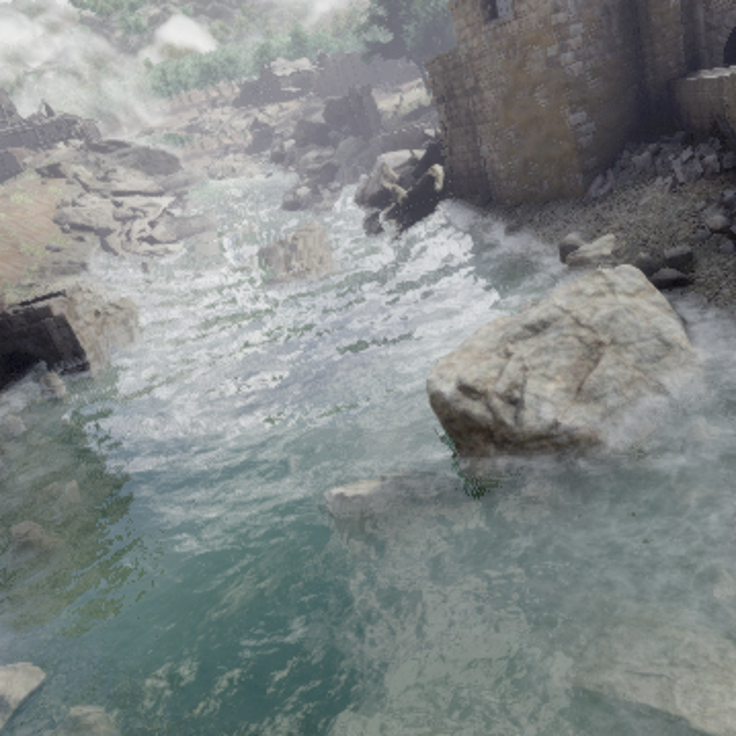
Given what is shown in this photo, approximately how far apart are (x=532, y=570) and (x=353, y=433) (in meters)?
8.51

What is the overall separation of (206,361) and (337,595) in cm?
1637

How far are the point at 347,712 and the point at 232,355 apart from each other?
19283mm

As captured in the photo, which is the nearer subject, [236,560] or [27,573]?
[236,560]

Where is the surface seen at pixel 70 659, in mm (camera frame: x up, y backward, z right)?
(-5910, -13326, -5934)

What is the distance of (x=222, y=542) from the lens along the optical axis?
631 inches

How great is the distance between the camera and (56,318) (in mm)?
28374

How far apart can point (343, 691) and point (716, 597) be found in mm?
6340

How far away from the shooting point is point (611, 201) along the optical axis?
23.5m

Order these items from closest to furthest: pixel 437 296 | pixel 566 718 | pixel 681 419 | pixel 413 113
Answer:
pixel 566 718 < pixel 681 419 < pixel 437 296 < pixel 413 113

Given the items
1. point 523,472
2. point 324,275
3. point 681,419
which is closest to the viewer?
point 523,472

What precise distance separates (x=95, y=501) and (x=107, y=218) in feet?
160

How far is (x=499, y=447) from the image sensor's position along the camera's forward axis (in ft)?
42.1

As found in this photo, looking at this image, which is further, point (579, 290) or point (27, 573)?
point (27, 573)

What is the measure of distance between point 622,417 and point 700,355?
295 centimetres

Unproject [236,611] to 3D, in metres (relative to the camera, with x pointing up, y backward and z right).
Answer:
(-5.14, -13.61, -2.70)

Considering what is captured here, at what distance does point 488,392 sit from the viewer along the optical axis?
41.9 ft

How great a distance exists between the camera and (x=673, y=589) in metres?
10.4

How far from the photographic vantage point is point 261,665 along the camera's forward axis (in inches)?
476

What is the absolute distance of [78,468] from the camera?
2134cm

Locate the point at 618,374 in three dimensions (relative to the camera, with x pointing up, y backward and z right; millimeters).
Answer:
(-163, -13357, 5260)

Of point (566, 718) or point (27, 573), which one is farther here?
point (27, 573)

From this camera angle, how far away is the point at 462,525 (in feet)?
45.7
